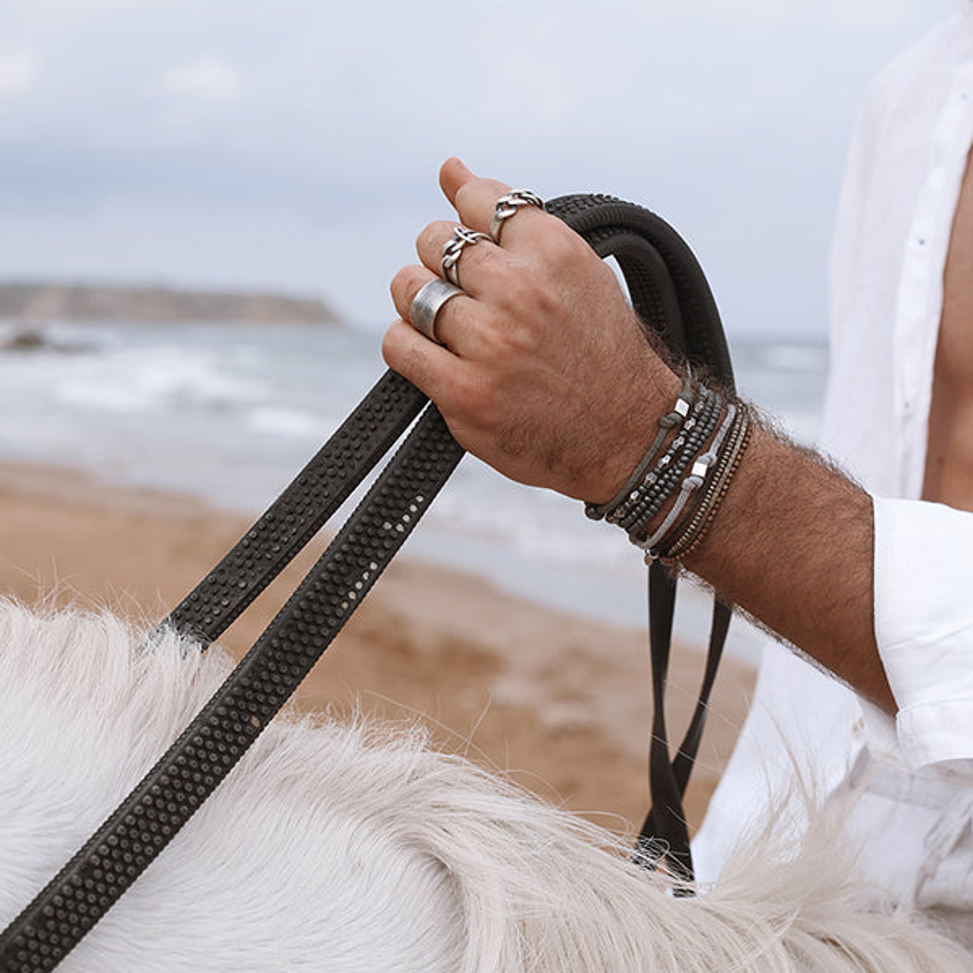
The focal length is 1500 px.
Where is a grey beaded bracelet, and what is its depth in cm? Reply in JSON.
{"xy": [688, 488], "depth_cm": 57.6}
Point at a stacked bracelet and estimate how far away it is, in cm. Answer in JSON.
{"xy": [675, 477], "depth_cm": 57.6}
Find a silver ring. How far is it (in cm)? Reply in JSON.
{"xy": [430, 305], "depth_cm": 55.4}
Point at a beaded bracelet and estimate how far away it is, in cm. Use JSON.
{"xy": [712, 492], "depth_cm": 58.1}
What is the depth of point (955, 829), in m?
0.736
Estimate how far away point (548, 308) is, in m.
0.548
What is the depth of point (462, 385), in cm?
54.0
